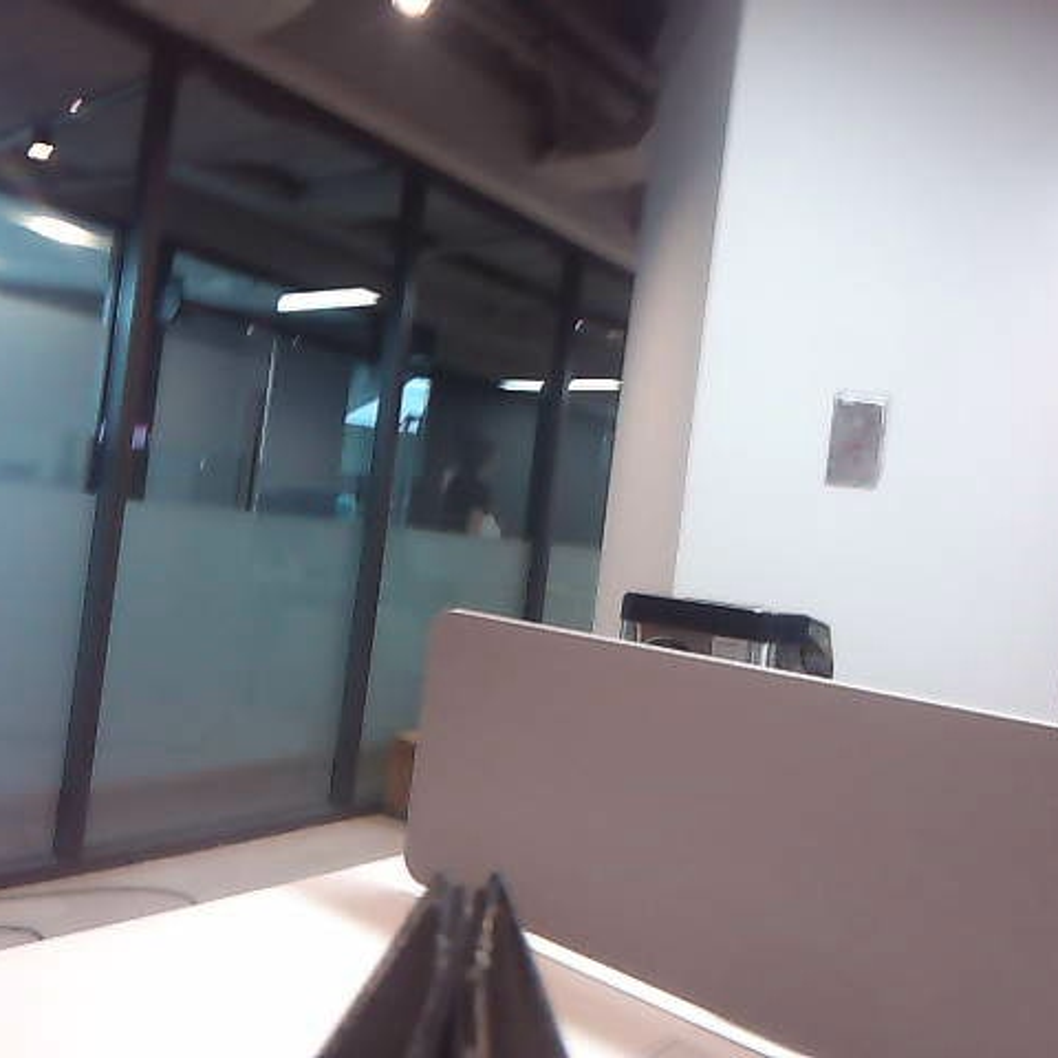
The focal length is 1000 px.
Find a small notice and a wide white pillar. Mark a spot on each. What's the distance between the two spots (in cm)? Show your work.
Small notice: at (858, 441), depth ≈ 243.3 cm
Wide white pillar: at (909, 285), depth ≈ 246.5 cm
Offset across the image ≈ 40.8 cm
Depth offset = 246.5 − 243.3 = 3.2 cm
Straight-line distance = √(offset across the image² + depth offset²) = √(40.8² + 3.2²) = 40.9 cm
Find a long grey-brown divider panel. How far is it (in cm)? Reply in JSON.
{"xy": [838, 840], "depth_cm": 87.7}
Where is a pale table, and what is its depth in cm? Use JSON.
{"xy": [133, 981], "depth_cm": 91.1}
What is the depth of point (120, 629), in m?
3.06
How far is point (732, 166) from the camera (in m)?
2.40
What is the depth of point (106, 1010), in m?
0.85
